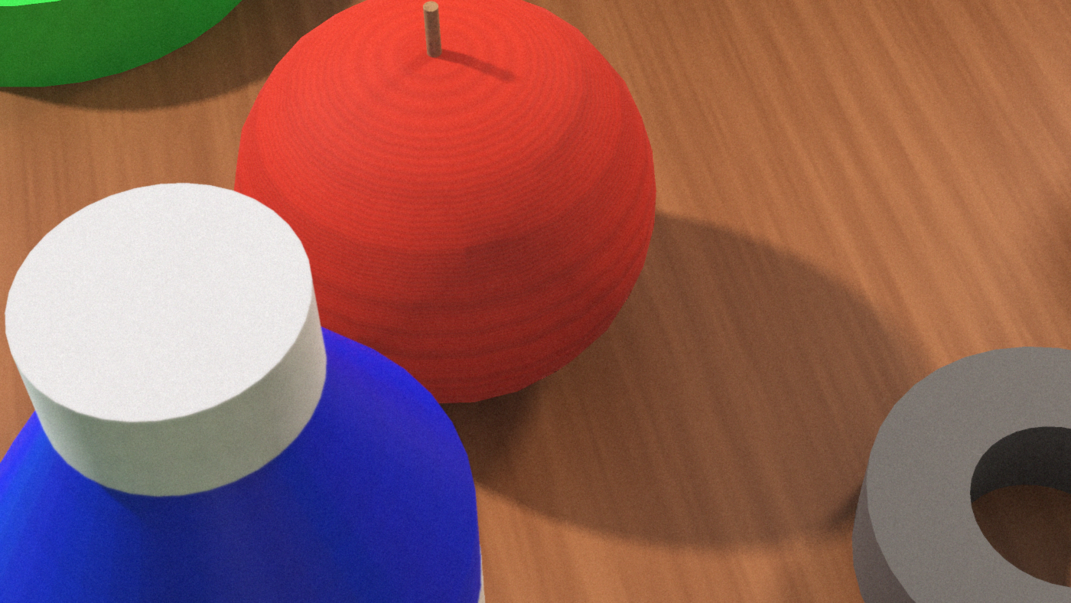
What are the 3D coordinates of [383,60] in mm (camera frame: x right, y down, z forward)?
(-25, -40, 287)

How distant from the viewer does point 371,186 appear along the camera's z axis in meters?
0.278

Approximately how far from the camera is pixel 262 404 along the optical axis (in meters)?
0.165

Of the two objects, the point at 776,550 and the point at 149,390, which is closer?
the point at 149,390

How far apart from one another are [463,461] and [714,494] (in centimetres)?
11.9

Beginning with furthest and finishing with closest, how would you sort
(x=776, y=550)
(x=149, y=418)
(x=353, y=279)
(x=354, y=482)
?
(x=776, y=550) → (x=353, y=279) → (x=354, y=482) → (x=149, y=418)

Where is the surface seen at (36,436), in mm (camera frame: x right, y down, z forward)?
(-54, 15, 185)

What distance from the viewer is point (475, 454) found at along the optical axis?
0.321 metres

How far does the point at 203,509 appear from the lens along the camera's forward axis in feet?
0.568

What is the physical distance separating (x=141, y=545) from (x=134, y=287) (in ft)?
0.088

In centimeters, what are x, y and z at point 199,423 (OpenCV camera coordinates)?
(-3.2, 1.1, 16.1)

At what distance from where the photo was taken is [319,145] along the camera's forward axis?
0.283m

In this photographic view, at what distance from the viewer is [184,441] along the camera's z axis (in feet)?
0.534

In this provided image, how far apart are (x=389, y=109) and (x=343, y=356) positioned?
0.317 ft

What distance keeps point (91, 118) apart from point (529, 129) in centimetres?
13.7

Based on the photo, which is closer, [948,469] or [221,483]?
[221,483]

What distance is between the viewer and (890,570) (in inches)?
11.18

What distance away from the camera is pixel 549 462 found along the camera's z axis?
1.050ft

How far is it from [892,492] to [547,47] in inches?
3.79

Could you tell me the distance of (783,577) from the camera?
0.999 ft

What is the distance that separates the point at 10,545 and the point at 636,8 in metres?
0.244

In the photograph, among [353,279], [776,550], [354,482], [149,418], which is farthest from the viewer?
[776,550]

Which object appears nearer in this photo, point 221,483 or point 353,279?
point 221,483
